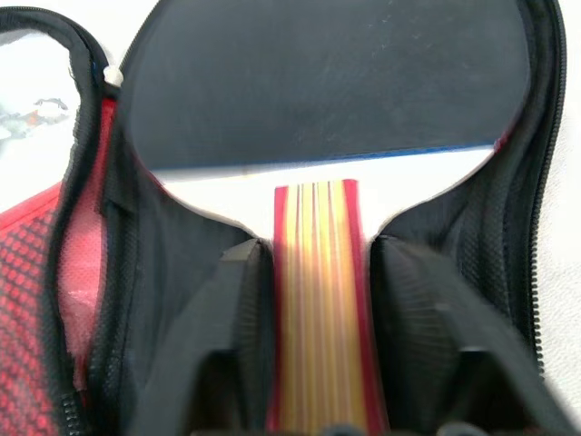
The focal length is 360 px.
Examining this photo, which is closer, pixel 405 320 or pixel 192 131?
pixel 405 320

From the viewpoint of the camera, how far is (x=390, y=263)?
3.25 inches

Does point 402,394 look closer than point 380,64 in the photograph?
Yes

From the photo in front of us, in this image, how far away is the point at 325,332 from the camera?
0.082 meters

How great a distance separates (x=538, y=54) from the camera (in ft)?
0.422

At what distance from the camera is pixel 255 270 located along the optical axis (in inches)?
3.27

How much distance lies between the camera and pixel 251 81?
0.135 meters

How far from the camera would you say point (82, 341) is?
4.96 inches

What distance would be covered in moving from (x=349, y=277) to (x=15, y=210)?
139mm

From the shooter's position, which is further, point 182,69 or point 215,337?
point 182,69

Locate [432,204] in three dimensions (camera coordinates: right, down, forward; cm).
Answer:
(4.3, -0.4, 10.4)

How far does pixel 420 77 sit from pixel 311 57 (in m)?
0.040

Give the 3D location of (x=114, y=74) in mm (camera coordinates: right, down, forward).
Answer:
(-76, -64, 157)

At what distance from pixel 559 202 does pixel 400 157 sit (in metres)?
0.058

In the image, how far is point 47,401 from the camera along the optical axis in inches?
4.50

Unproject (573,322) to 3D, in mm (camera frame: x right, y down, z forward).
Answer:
(85, 31, 105)

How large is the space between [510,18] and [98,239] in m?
0.167

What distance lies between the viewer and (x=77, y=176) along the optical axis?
0.467ft

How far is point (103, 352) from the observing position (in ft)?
0.402

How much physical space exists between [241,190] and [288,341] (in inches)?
2.05

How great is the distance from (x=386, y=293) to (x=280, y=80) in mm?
88
